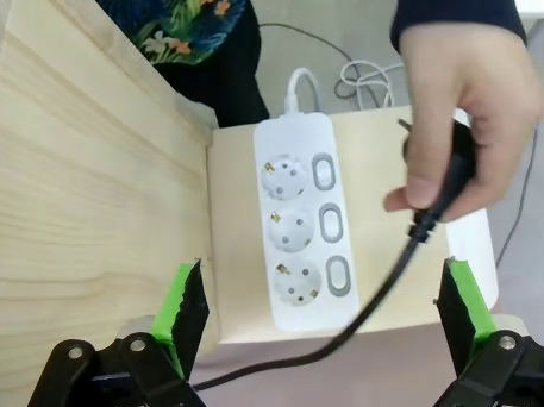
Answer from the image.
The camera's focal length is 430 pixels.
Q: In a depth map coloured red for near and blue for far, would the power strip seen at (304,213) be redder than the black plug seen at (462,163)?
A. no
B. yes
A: A.
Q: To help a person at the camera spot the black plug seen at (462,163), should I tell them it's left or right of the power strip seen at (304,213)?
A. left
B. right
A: B.
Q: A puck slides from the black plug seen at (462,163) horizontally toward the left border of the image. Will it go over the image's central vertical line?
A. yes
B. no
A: A.
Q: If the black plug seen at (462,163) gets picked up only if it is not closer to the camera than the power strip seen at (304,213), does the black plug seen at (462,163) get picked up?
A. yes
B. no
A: B.
